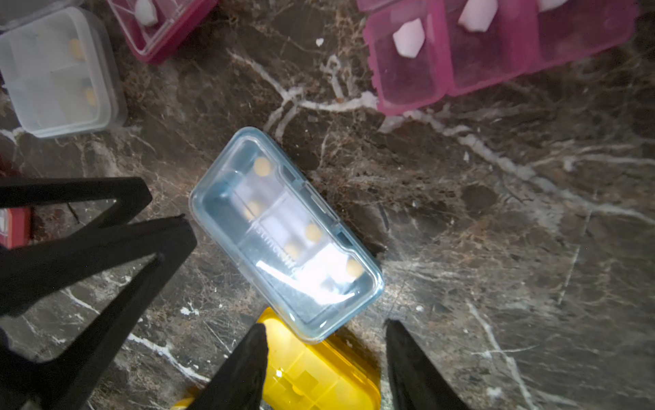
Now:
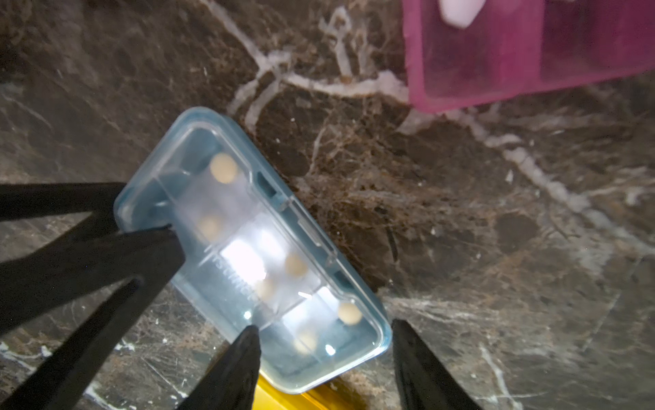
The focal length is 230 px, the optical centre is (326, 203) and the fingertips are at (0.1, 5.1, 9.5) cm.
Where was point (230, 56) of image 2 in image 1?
[264, 93]
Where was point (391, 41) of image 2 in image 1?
[367, 72]
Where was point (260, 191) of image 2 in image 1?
[285, 178]
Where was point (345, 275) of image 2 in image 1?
[346, 235]
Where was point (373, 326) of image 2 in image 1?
[370, 275]
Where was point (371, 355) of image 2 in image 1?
[369, 299]
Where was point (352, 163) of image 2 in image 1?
[349, 157]
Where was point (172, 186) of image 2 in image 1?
[229, 182]
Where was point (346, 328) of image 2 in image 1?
[352, 280]
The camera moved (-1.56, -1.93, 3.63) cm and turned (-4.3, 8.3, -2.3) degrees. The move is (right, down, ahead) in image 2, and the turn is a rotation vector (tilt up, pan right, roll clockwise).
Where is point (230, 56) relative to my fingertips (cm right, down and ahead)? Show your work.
Same point in image 1: (264, 93)
Lens distortion: small
With the camera's turn undone = (264, 93) rotated by (4.3, -8.3, 2.3) degrees = (228, 61)
Parallax in y = 61 − 56 = 5 px, too small to triangulate
Estimated depth ≈ 8.9 cm
Right of the camera ≈ -3.8 cm
Down from the camera ≈ -5.3 cm
Offset = (right, down, depth) − fingertips = (-3.8, -5.3, 8.9) − (0.1, 5.1, 9.5) = (-3.9, -10.4, -0.6) cm
Between the fingers? no
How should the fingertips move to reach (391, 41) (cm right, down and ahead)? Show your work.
Same point in image 1: (367, 72)
Lens distortion: small
With the camera's turn undone = (367, 72) rotated by (4.3, -8.3, 2.3) degrees = (340, 52)
Parallax in x = 340 − 391 = -51 px
Pixels from centre = 340 − 326 = 14 px
Depth = (focal length × move right − pixels from centre × move ahead) ÷ parallax = (230 × (-1.56) − 14 × 3.63) ÷ (-51) = (-358.8 − 50.82) ÷ (-51) = -409.62 ÷ (-51) = 8.0 cm
Right of the camera ≈ 2.3 cm
Down from the camera ≈ -5.3 cm
Offset = (right, down, depth) − fingertips = (2.3, -5.3, 8.0) − (0.1, 5.1, 9.5) = (2.2, -10.4, -1.5) cm
Between the fingers? no
